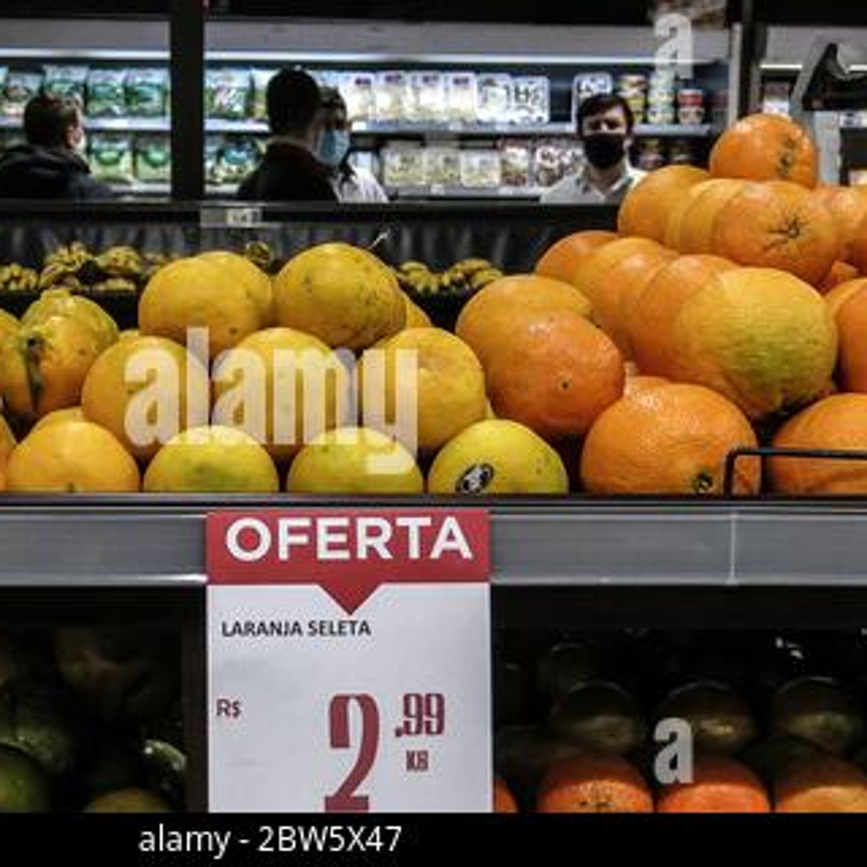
### Camera-to-orange at (667,445) range?
From the viewpoint of this photo, the orange at (667,445) is 1.229 m away.

### Say the depth of the white price label at (350,662).
In this image, the depth of the white price label at (350,662) is roughly 1.178 m.

### what depth is the spot at pixel (153,573) at
The distance between the lens and the spot at pixel (153,573) is 1.160 m.

### How far from the camera would you say the spot at pixel (207,629) is?
The z-distance from the camera to the spot at pixel (207,629) is 1.170 m.

